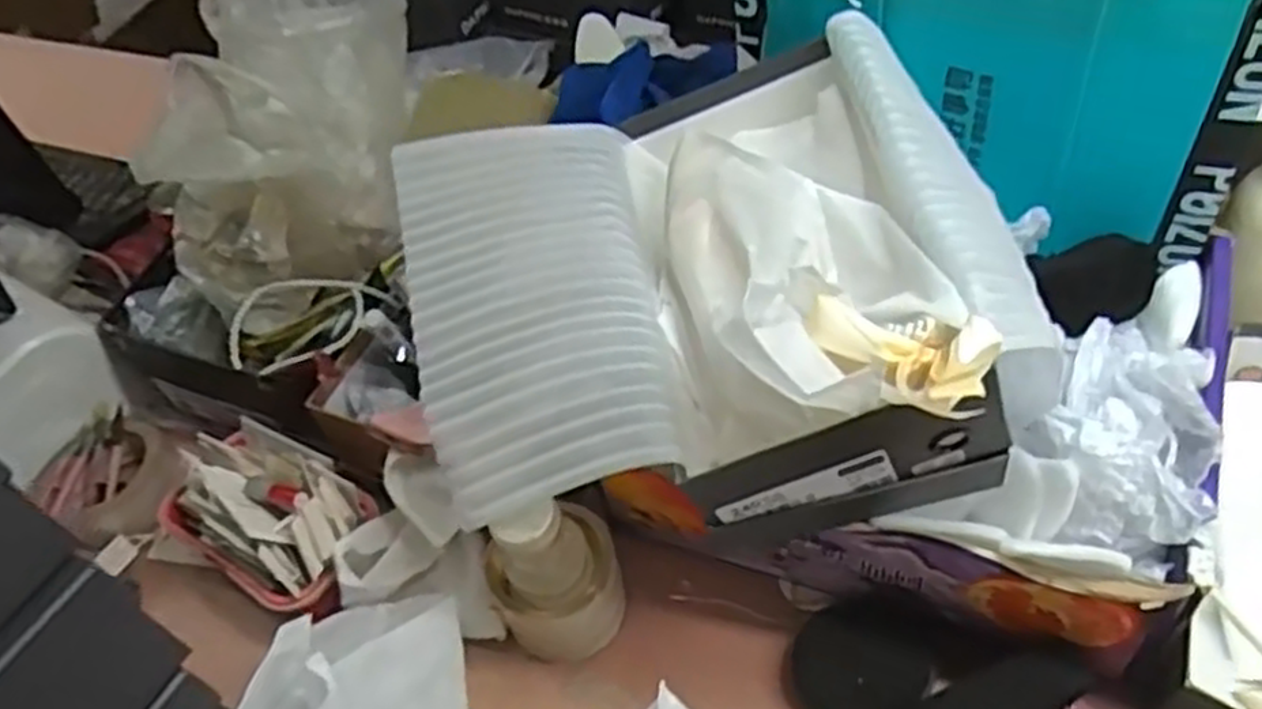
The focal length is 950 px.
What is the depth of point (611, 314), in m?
0.512
